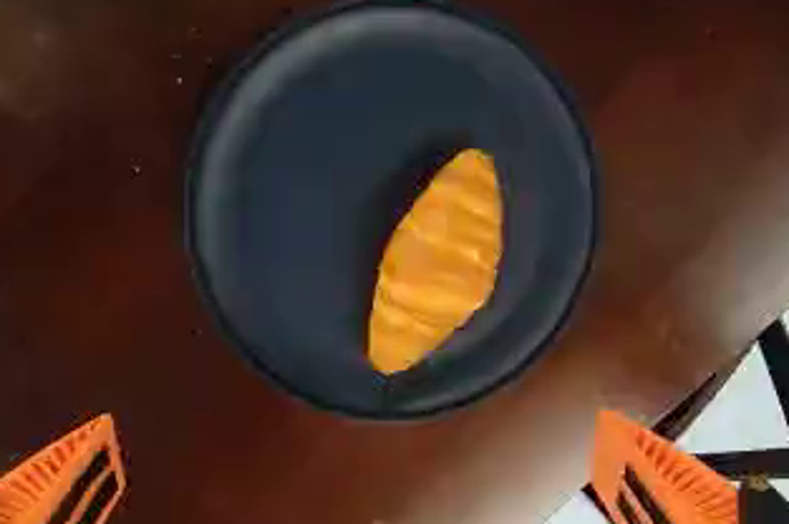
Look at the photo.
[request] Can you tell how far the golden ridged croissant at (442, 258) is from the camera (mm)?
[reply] 350mm
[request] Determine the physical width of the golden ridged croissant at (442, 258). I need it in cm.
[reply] 6.7cm
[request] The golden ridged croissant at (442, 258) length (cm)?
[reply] 13.1cm
